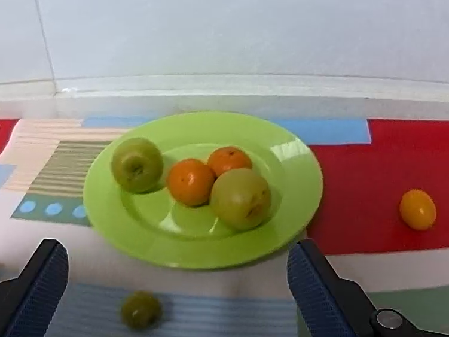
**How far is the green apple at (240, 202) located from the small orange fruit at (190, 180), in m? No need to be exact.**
My estimate is 0.05 meters.

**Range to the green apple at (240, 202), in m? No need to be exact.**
I'd estimate 0.27 meters.

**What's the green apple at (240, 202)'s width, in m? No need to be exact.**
Close to 0.05 meters.

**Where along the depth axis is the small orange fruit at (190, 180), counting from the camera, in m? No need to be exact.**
That's 0.31 meters.

